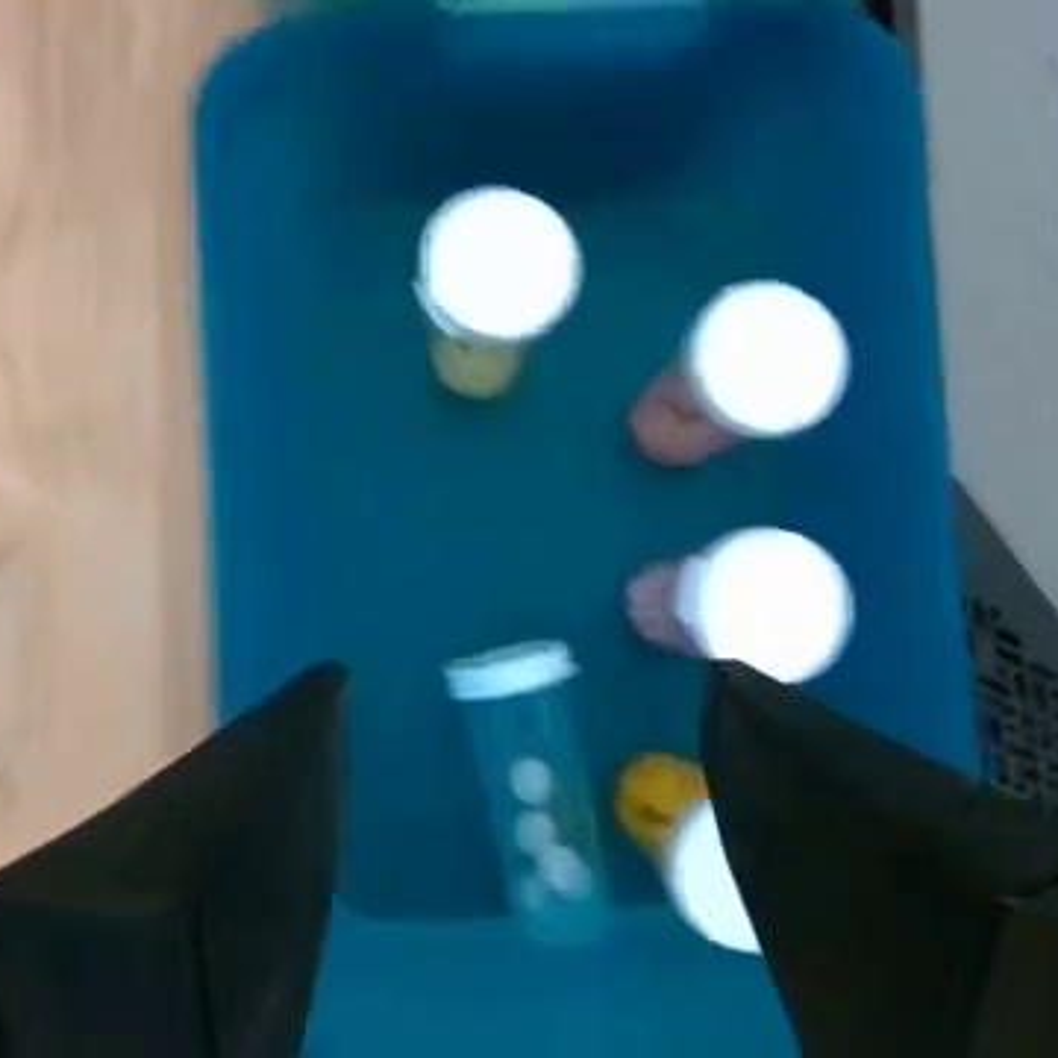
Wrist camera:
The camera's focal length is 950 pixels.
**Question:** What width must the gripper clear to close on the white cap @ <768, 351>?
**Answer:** 2.7 cm.

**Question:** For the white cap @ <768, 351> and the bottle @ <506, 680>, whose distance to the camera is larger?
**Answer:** The bottle.

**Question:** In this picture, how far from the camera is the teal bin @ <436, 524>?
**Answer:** 22.3 cm.

